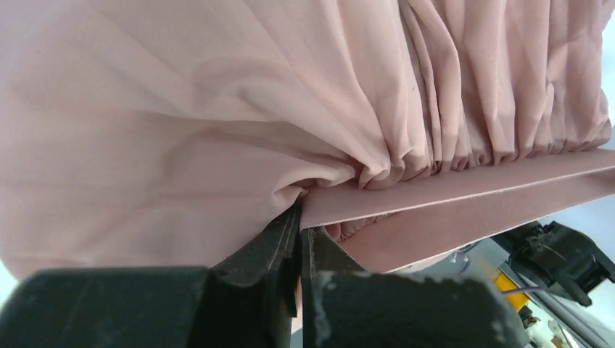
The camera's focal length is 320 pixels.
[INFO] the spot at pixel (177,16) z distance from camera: 10.3 cm
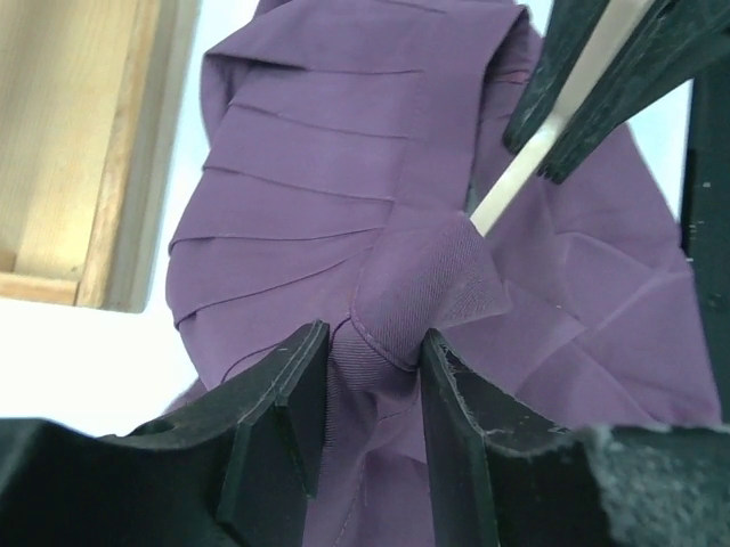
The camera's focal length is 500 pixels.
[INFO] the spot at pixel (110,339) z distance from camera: 35.1 cm
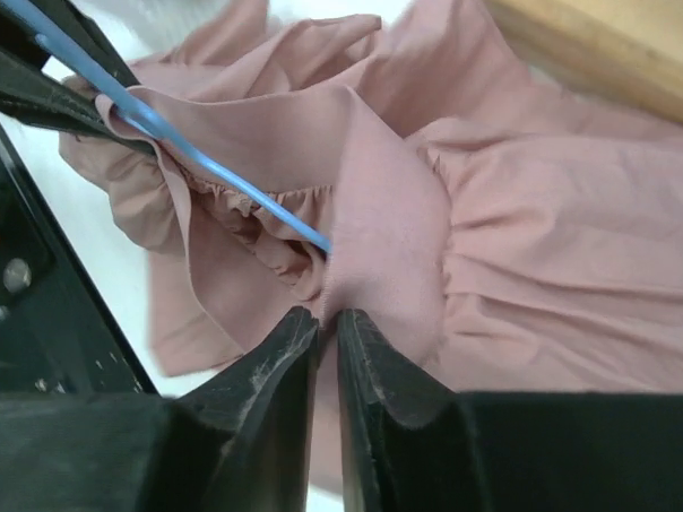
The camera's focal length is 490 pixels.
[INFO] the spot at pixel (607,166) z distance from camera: 28.5 cm
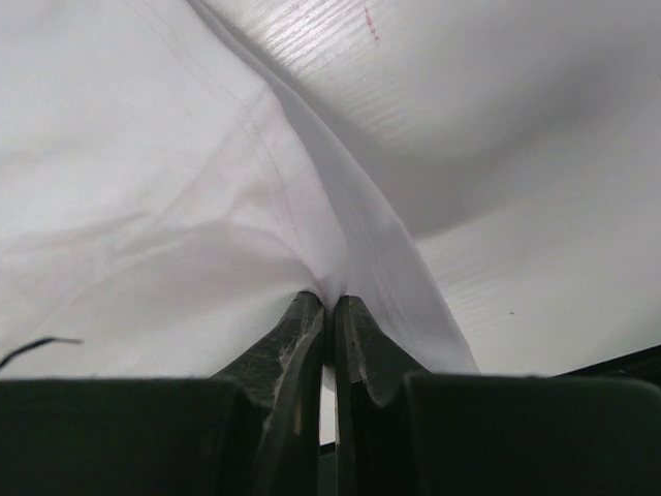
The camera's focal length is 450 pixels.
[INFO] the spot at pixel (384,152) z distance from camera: 21.3 cm
